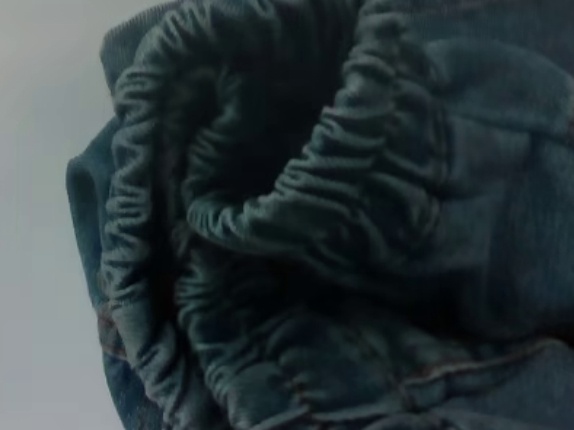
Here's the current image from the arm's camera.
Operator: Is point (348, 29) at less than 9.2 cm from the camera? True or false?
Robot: false
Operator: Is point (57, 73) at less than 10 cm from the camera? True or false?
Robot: false
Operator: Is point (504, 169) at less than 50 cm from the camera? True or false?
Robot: true
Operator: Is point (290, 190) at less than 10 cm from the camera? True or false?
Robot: false
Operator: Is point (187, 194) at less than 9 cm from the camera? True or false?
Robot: false
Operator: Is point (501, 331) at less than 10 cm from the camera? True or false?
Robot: false
